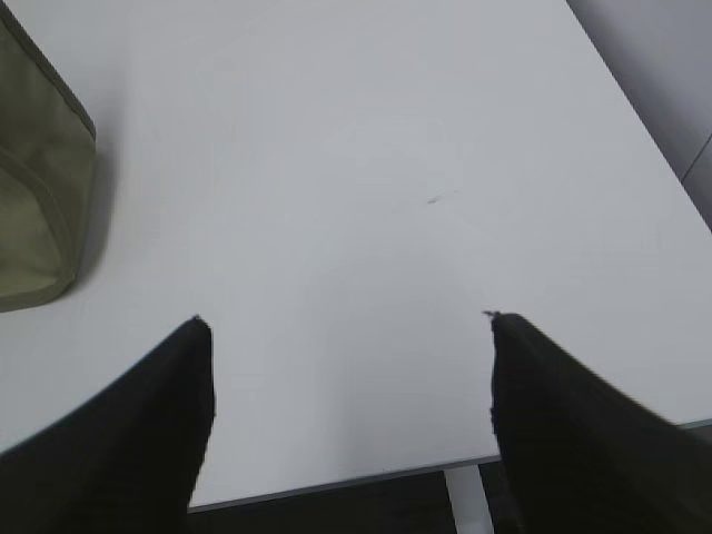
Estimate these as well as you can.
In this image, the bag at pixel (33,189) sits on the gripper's left.
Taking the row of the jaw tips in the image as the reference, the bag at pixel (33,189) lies above it.
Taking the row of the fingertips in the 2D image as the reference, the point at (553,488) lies below it.
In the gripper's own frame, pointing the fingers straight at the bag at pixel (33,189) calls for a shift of 19.5cm to the left and 3.6cm down.
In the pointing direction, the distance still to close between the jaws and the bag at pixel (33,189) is 23.3cm.
